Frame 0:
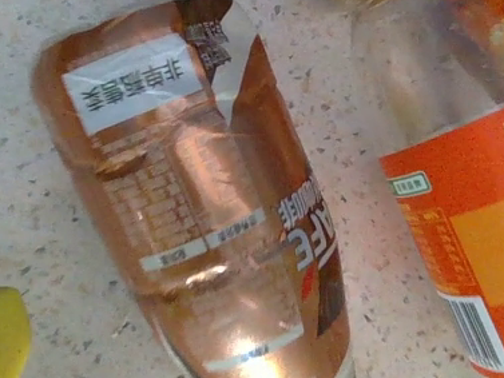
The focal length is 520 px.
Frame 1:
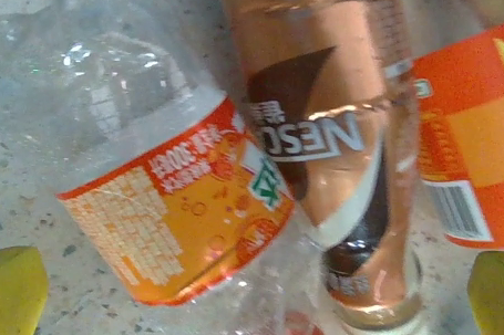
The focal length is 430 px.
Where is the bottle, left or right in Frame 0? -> right
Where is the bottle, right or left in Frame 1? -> left
